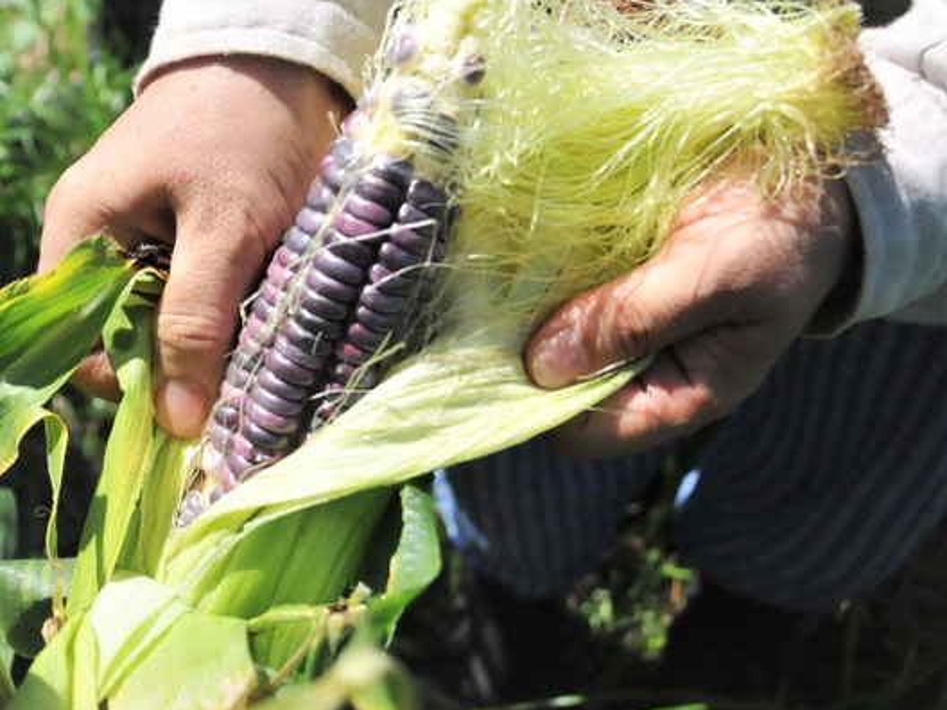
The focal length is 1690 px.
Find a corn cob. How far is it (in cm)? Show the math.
Position in the image: (339, 282)
Edge pixels: (185, 522), (472, 56)
Size in pixels = √((472 - 185)² + (522 - 56)²) = 547 px
Physical size ≈ 16.0 cm
Depth = focal length × physical size / size in pixels = 1690 × 16.0 / 547 = 49.4 cm
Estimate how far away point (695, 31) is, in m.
0.539
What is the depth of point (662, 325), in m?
0.494
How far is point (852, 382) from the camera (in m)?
0.665
